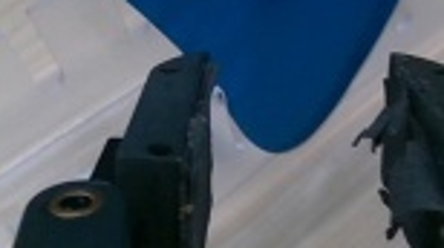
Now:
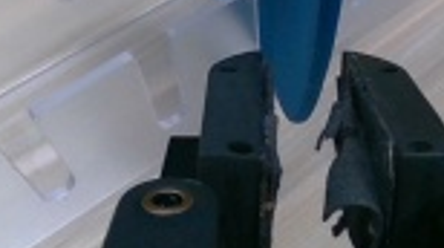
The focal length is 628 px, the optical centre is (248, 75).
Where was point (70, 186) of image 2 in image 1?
out of view
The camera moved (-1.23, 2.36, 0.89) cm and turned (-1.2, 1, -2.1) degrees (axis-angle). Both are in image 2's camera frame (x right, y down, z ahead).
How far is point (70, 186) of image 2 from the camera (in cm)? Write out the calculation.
In image 1: out of view, so can't triangulate
Estimated depth ≈ 17.9 cm
